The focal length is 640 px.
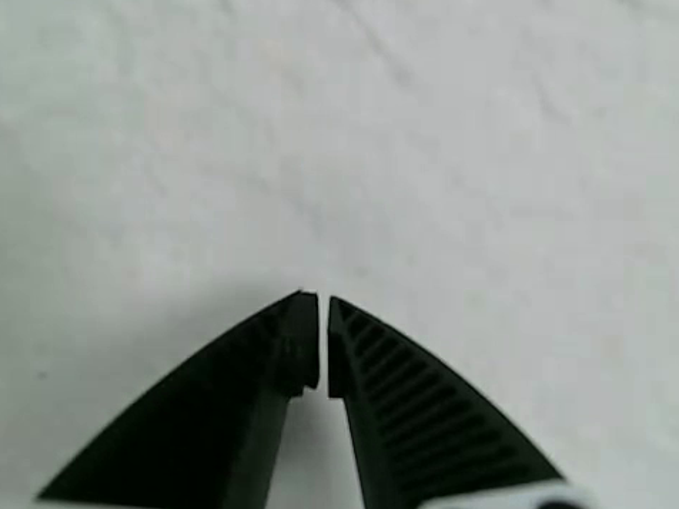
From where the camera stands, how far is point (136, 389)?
15.1 cm

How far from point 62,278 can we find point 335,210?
0.068 metres

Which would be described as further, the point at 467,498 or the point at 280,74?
the point at 280,74

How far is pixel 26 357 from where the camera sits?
0.512ft

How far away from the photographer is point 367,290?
0.144 metres

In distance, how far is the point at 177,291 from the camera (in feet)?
0.496

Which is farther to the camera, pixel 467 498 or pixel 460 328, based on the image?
pixel 460 328

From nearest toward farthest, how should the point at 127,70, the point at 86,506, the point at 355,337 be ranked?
1. the point at 86,506
2. the point at 355,337
3. the point at 127,70

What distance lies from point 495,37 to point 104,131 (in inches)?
3.78

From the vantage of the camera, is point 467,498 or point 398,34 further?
point 398,34

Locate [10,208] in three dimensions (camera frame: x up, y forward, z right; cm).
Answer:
(1.1, 16.0, -8.1)

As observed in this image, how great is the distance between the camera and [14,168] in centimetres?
16.1

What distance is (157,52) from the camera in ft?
0.516

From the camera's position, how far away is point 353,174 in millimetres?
147

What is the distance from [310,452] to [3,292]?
0.274 ft

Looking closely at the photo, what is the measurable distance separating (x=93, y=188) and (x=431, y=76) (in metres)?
0.085

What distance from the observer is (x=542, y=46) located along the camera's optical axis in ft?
0.468

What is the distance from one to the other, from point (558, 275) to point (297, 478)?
2.81 inches

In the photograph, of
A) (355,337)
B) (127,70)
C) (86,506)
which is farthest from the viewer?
(127,70)

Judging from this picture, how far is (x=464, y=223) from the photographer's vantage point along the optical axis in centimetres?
14.2

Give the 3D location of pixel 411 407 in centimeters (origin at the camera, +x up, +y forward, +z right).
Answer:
(-2.3, 10.0, 1.1)

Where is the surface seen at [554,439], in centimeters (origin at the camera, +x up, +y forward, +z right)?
(-3.8, 13.5, 4.4)

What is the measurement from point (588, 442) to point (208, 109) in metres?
0.112
